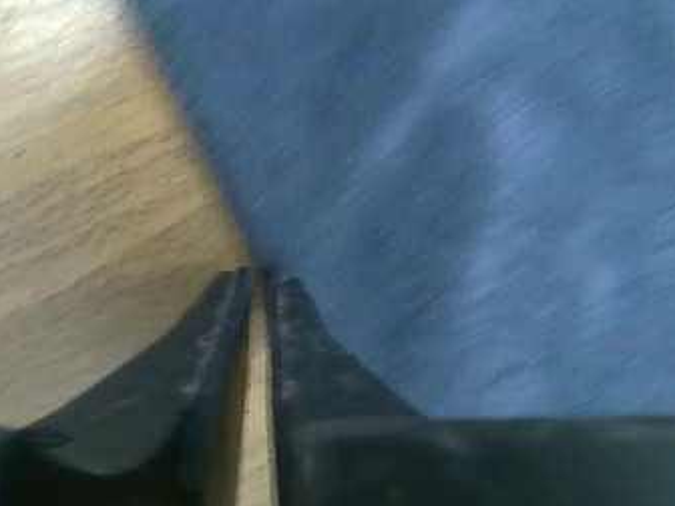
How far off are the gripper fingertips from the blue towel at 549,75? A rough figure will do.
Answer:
That's about 3 in.
